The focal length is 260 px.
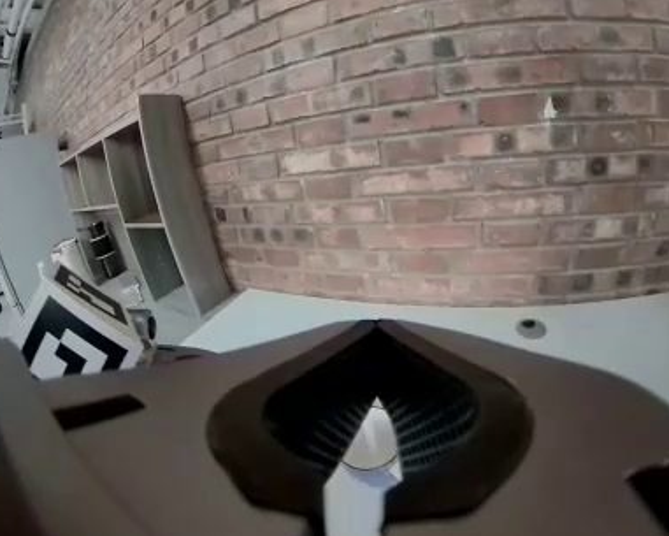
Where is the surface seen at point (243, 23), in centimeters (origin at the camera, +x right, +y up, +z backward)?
(-22.9, 51.7, -42.8)

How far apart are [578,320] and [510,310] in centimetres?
14.1

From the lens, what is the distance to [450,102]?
36.0 centimetres

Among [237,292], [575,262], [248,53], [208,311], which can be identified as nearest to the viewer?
[575,262]

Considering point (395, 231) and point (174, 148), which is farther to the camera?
point (174, 148)

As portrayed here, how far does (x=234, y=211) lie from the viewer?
697 millimetres

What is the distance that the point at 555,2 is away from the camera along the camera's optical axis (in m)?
0.194

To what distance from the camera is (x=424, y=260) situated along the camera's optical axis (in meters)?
0.536

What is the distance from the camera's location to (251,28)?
1.409ft

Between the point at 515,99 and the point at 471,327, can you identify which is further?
the point at 471,327

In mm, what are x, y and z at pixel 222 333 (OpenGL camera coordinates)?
(-272, -164, -661)

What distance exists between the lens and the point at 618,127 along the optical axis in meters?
0.253

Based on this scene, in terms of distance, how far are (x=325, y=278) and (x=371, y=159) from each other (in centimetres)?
31.7

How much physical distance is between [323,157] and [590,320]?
63.5 cm

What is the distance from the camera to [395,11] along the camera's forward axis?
31.0 cm

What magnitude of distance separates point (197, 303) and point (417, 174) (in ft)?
2.181

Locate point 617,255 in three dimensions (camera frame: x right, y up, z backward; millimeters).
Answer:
(543, -15, -361)

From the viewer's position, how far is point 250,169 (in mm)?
607

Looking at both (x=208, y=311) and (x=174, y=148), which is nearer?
(x=174, y=148)

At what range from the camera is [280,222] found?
0.645 meters

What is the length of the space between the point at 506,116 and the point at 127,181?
40.02 inches

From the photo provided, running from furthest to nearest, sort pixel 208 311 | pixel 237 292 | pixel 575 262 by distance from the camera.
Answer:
pixel 237 292
pixel 208 311
pixel 575 262

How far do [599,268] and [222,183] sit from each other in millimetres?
899
